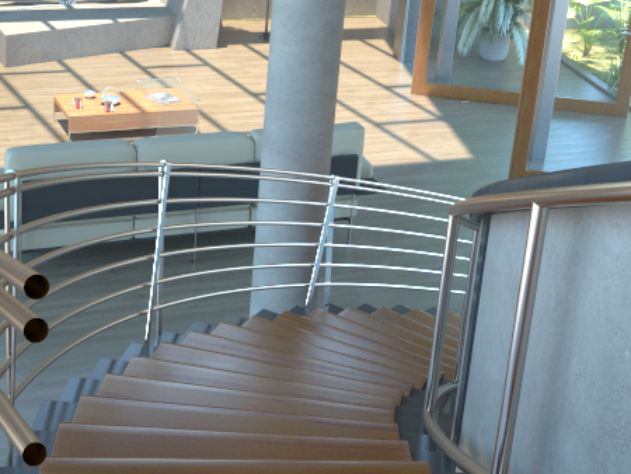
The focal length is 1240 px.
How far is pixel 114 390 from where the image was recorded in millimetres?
4110

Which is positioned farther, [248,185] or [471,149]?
[471,149]

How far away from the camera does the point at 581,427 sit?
2.76 meters

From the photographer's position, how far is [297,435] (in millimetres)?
3517

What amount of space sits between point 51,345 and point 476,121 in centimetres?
602

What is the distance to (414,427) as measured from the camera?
4098 millimetres

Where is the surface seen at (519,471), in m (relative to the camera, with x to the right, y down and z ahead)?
(0.51, 0.58, 3.16)

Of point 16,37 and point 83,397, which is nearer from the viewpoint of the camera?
point 83,397

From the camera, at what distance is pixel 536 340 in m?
3.04

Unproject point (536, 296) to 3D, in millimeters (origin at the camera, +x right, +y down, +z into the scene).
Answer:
(536, 143, 3042)

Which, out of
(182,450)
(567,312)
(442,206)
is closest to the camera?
(567,312)

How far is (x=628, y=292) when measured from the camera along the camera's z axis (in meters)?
2.52

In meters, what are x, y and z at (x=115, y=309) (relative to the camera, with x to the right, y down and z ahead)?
(-1.32, 0.47, 8.31)

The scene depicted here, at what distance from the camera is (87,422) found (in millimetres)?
3707

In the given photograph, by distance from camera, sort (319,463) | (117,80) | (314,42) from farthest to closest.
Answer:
(117,80) > (314,42) > (319,463)

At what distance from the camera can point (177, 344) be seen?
4.92 m

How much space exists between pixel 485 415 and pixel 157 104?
8303 millimetres

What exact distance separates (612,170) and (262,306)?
15.1 feet

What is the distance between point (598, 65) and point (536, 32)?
2.03 ft

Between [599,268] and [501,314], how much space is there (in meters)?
0.76

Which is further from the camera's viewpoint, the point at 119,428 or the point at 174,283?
the point at 174,283

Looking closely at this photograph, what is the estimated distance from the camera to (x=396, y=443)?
11.5 feet

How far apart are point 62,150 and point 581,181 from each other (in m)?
6.16
